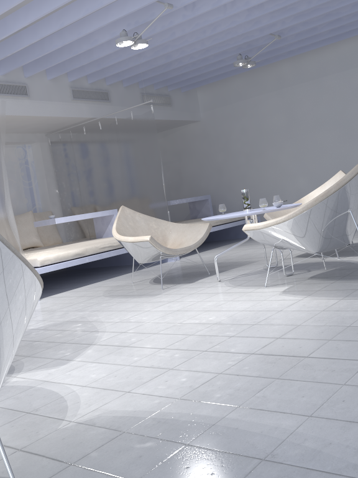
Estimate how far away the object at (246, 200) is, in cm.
460.4
